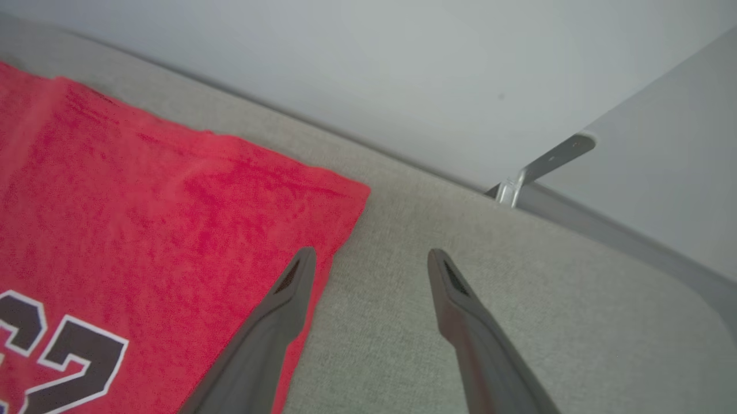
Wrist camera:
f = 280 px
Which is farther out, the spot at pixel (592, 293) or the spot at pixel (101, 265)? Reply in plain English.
I'd go with the spot at pixel (592, 293).
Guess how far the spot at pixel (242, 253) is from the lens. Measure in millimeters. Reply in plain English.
It's 192 mm away.
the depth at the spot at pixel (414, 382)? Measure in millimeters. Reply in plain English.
About 186 mm.
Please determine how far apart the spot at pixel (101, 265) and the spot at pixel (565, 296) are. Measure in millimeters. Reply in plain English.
It comes to 334 mm.
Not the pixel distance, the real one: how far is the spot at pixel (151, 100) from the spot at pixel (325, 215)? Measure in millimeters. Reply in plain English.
Best guess: 167 mm.
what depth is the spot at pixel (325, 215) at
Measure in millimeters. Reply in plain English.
Depth: 210 mm.
